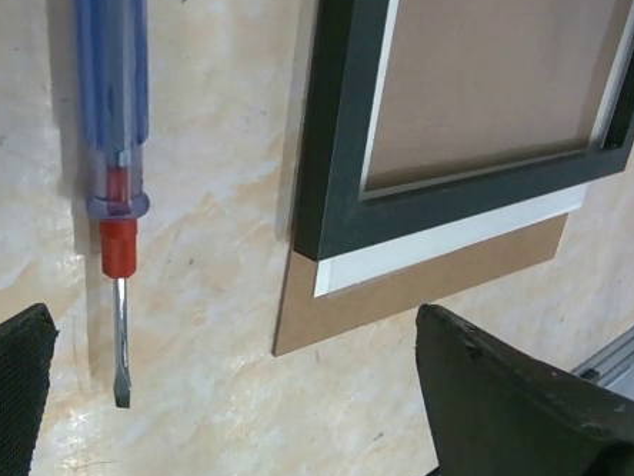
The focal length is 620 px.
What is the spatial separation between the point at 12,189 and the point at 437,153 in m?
0.23

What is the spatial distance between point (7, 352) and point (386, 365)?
300 mm

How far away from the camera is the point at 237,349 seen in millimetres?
281

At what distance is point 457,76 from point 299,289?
0.450ft

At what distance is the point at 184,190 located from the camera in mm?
227

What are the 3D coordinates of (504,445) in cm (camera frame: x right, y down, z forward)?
(3.0, 3.4, 10.4)

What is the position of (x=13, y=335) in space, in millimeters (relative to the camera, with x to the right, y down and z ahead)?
(-59, 19, 114)

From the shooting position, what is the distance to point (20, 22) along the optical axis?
0.16 meters

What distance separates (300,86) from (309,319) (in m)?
0.12

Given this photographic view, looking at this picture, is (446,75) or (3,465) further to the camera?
(446,75)

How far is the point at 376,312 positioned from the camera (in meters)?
0.35

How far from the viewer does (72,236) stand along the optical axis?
19.8cm

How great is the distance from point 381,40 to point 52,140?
0.13 meters

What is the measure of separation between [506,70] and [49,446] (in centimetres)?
30.1

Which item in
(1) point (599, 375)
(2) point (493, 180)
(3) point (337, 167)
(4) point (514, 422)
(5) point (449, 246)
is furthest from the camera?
(1) point (599, 375)

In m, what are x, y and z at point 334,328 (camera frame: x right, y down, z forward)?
(0.008, 0.047, 0.329)

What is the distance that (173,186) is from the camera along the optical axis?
222 millimetres

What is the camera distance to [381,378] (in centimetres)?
39.0

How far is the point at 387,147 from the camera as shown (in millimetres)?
306

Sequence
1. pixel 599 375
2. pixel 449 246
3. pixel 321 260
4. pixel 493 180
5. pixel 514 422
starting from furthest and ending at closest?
1. pixel 599 375
2. pixel 449 246
3. pixel 493 180
4. pixel 321 260
5. pixel 514 422

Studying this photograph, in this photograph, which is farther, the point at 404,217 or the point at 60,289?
the point at 404,217

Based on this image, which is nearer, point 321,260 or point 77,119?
point 77,119

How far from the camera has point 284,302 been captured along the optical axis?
11.43 inches
